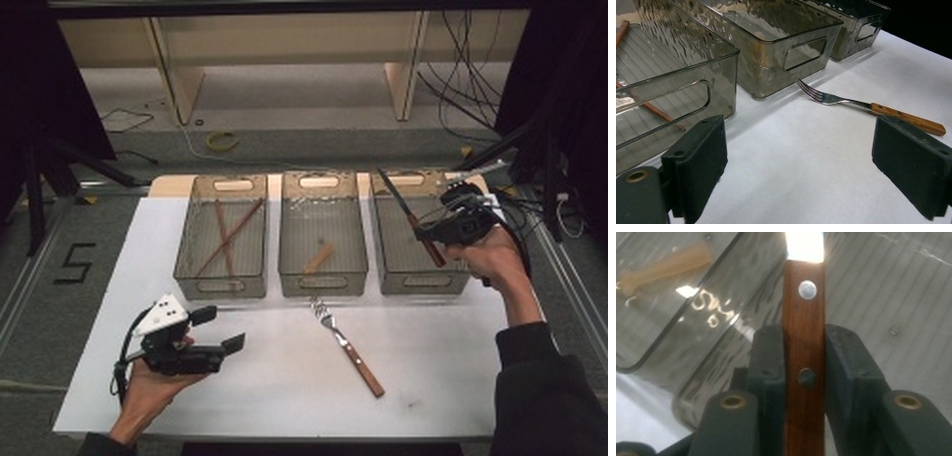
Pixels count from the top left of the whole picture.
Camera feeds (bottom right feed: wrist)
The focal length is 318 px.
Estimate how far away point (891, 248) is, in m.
0.265
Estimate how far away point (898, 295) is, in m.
0.248
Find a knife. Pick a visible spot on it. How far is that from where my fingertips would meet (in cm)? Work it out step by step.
Where the fingertips would meet: pixel (799, 352), depth ≈ 11.2 cm
Knife: pixel (802, 329), depth ≈ 8.5 cm
Forward = object depth - fingertip depth = 8.5 - 11.2 = -2.7 cm
Right of the fingertips ≈ -0.1 cm
Down from the fingertips ≈ -0.8 cm
Total distance = √(forward² + right² + down²) = √((-2.7)² + (-0.1)² + (-0.8)²) = 2.8 cm
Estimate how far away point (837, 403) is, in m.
0.079
